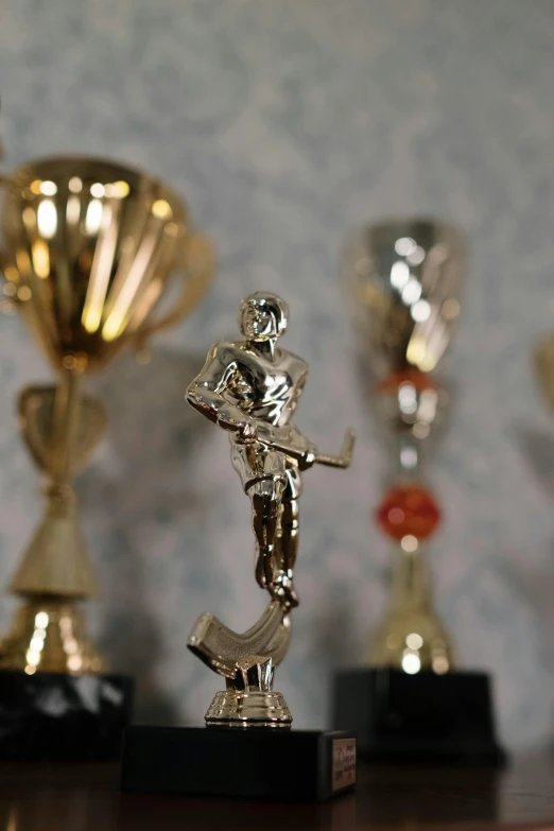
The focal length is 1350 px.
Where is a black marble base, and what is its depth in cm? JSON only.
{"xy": [238, 763], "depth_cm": 43.0}
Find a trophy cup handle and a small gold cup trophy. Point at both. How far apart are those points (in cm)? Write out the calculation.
Trophy cup handle: at (191, 283), depth: about 63.8 cm
Small gold cup trophy: at (411, 512), depth: about 65.7 cm
Difference across the image: about 15.2 cm
Depth difference = 65.7 - 63.8 = 1.9 cm
Total distance = sqrt(difference across the image^2 + depth difference^2) = sqrt(15.2^2 + 1.9^2) = 15.3 cm
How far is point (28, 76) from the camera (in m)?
0.703
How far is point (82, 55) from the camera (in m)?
0.720
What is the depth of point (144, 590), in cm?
66.3
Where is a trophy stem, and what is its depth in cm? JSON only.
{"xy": [411, 620], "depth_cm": 65.1}
